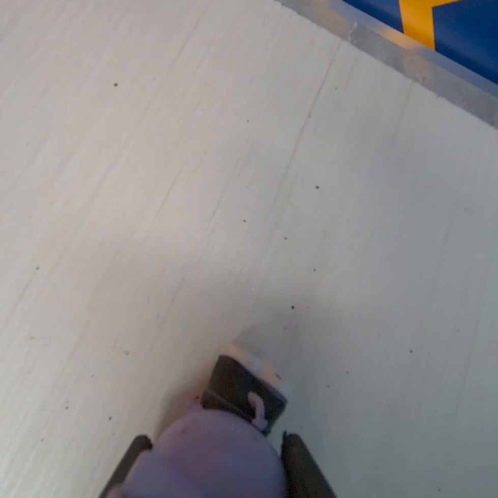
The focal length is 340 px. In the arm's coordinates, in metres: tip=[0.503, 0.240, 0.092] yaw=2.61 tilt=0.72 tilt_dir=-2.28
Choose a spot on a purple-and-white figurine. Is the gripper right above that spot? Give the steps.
Purple-and-white figurine: pixel (215, 484)
Spot straight below the gripper: (212, 452)
Offset right in the picture ≈ -0.002 m
Offset up in the picture ≈ 0.000 m
Picture right, in the arm's axes = (cos(yaw), sin(yaw)) = (cos(2.61), sin(2.61)) = (-0.862, 0.507)
Picture up, in the arm's axes = (-sin(yaw), cos(yaw)) = (-0.507, -0.862)
Move = offset right × picture right + offset up × picture up = -0.002 × (-0.862, 0.507) + 0.000 × (-0.507, -0.862) = (0.002, -0.001) m
New position = tip + move = (0.503, 0.240) + (0.002, -0.001) = (0.505, 0.239) m
Length of the move = √(0.002² + (-0.001)²) = 0.002 m
Lined up (within 0.02 m)? 0.002 < 0.02, so yes
